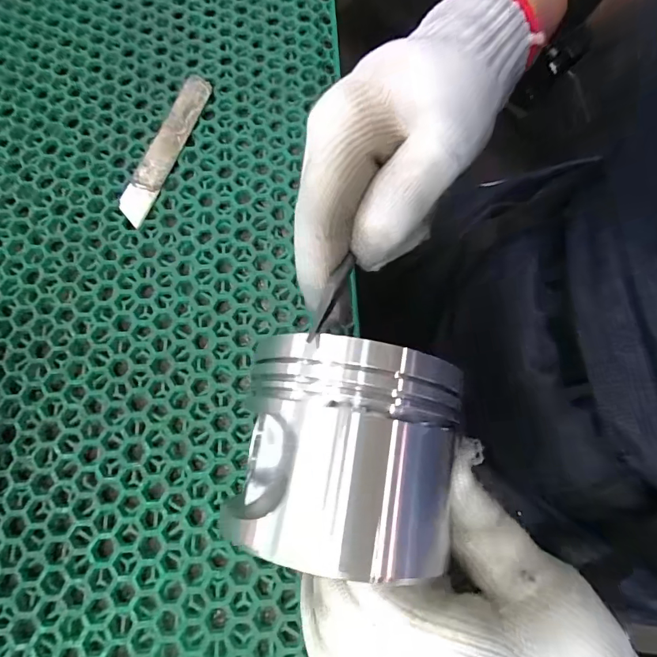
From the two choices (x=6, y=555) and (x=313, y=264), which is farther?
(x=6, y=555)

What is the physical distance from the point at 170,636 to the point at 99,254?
18.9cm

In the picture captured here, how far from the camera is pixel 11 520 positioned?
18.7cm

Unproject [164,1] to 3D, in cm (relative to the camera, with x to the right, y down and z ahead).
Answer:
(-10.9, -21.8, 27.0)

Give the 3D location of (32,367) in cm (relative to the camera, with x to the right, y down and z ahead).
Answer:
(-15.1, 2.0, 20.7)

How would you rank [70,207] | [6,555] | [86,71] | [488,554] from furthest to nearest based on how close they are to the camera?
1. [86,71]
2. [70,207]
3. [6,555]
4. [488,554]

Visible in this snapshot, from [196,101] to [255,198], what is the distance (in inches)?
3.03

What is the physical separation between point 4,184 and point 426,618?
0.976 feet

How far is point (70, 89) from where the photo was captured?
0.830 feet

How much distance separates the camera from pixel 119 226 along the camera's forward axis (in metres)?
0.228

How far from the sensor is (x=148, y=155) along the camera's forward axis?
0.775 feet

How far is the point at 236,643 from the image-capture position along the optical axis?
17.3cm

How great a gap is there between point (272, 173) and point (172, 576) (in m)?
0.210

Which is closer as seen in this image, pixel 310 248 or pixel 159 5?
pixel 310 248

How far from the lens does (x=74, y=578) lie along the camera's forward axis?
0.180 meters

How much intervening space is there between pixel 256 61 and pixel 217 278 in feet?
0.487

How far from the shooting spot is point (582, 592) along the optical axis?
0.414 feet

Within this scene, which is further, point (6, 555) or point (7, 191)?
point (7, 191)

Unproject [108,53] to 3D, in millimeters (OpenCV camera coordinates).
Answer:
(-141, -176, 260)

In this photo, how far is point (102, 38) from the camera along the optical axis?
0.263 metres

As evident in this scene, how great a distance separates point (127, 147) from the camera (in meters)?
0.242

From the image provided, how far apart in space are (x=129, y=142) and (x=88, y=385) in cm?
14.5

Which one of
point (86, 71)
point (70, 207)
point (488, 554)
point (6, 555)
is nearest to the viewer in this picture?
point (488, 554)
